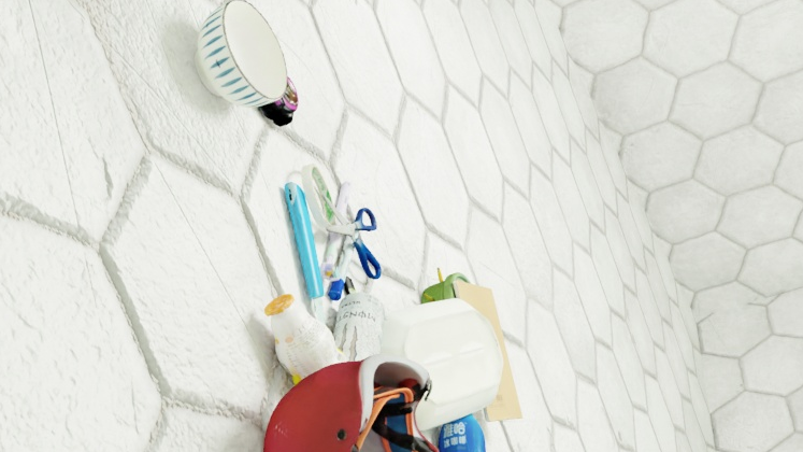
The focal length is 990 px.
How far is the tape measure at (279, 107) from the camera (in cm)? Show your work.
Opposite edges: (293, 83), (263, 115)
Actual size ≈ 5.3 cm
Size in the image = √((293 - 263)² + (115 - 83)²) = 44 px
Depth = focal length × actual size / size in the image = 990 × 5.3 / 44 = 119.2 cm
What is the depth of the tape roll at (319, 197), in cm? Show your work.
Opposite edges: (308, 164), (329, 226)
Actual size ≈ 8.0 cm
Size in the image = √((329 - 308)² + (226 - 164)²) = 65 px
Depth = focal length × actual size / size in the image = 990 × 8.0 / 65 = 121.8 cm
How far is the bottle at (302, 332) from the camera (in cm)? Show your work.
Opposite edges: (279, 295), (317, 370)
Actual size ≈ 9.0 cm
Size in the image = √((317 - 279)² + (370 - 295)²) = 84 px
Depth = focal length × actual size / size in the image = 990 × 9.0 / 84 = 106.1 cm
